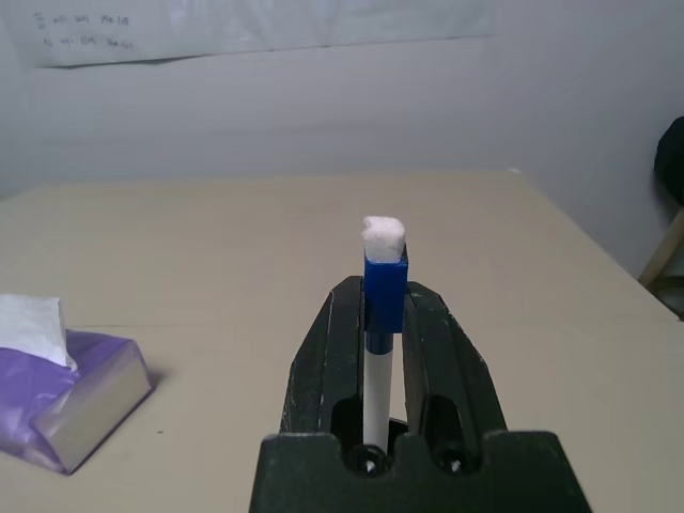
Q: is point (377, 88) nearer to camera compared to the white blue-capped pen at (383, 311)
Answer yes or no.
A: No.
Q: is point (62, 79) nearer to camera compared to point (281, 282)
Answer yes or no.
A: No.
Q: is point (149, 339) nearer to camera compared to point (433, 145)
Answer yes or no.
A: Yes.
